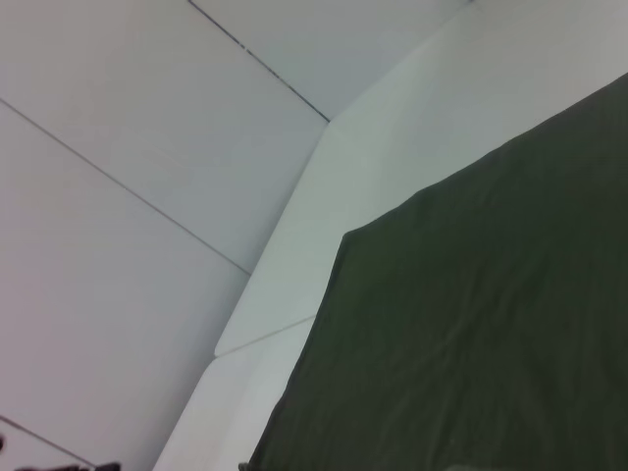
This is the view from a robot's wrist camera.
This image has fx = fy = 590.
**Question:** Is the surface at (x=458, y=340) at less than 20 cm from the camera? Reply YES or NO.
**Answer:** NO

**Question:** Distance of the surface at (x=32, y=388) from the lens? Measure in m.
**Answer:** 0.851 m

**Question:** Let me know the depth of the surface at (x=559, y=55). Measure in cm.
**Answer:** 61.8 cm

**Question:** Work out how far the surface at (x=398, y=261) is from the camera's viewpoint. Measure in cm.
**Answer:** 62.8 cm

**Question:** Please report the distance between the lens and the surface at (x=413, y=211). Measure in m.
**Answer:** 0.674 m

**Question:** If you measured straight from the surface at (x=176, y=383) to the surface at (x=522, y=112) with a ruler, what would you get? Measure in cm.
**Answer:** 66.7 cm

